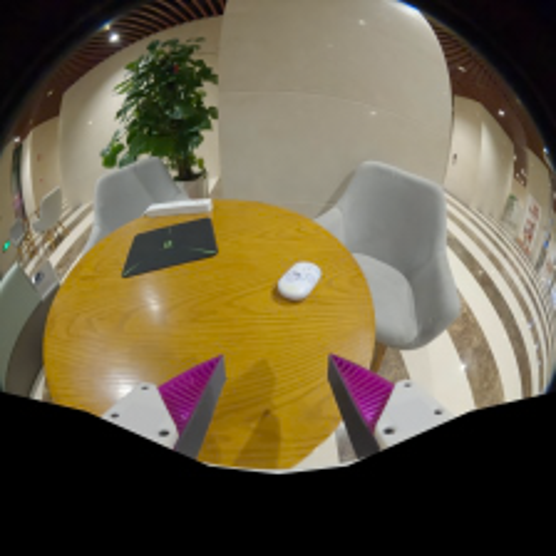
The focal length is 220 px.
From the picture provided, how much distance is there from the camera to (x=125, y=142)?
126.8 cm

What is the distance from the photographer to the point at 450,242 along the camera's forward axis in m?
2.203

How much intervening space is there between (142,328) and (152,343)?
4.1cm

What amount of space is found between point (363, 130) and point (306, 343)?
3.600 feet

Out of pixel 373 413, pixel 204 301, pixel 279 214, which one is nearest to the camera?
pixel 373 413

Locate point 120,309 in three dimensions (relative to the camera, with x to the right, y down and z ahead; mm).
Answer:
(-312, 63, 341)

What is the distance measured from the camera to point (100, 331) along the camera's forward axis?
0.296 m

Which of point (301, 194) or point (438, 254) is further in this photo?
point (301, 194)

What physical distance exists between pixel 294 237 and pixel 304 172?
0.667m

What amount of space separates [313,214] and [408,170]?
67.2 cm

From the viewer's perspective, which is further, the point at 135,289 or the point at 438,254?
the point at 438,254

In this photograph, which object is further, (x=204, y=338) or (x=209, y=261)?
(x=209, y=261)

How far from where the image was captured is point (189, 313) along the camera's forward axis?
0.347m

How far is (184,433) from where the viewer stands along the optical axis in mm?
68

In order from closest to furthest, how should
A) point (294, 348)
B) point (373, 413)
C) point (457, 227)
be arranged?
point (373, 413)
point (294, 348)
point (457, 227)

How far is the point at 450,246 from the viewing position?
211.4cm

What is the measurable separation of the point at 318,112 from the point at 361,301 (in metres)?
0.939

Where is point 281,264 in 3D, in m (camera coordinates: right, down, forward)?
(0.007, -0.027, 0.452)

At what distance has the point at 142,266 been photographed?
43.6 cm

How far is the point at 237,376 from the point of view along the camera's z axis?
0.272 m

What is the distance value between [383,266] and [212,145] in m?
3.706

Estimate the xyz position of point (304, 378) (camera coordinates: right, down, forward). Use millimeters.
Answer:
(35, 138, 272)

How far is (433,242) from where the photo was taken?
81.8 cm
